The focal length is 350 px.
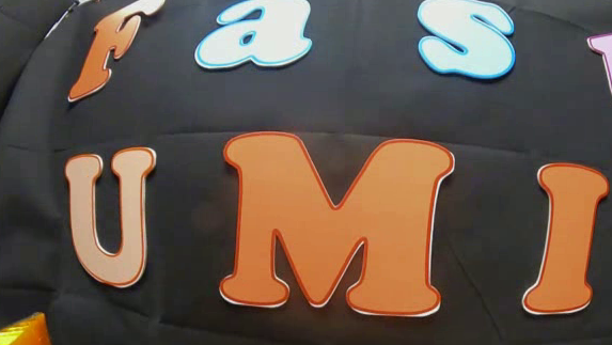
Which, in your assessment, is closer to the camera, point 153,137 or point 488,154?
point 488,154

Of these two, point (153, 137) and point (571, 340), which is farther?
point (153, 137)

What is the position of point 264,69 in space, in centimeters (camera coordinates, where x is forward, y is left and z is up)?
(60.8, 8.0, 21.5)

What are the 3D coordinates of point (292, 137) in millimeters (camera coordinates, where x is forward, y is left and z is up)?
(562, 23, 66)

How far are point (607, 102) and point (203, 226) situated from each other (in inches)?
32.65

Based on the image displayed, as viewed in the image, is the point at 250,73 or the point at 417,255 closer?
the point at 417,255

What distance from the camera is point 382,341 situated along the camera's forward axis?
48.0 cm

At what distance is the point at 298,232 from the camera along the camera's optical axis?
0.526 meters

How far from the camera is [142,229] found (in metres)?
0.589

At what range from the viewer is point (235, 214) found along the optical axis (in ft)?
1.838

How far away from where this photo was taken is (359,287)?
49.6 cm

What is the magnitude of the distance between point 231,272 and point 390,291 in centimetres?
26.3

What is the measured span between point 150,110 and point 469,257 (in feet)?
2.171

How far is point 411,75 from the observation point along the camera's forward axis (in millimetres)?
566

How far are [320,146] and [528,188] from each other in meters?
0.349

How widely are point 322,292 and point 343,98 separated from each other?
0.360 metres

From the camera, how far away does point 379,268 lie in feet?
1.623

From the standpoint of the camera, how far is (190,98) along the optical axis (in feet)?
2.060

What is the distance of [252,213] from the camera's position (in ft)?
1.794

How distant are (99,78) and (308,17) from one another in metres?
0.490

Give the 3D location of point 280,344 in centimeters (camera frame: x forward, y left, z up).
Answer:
(51.4, 5.3, -32.1)
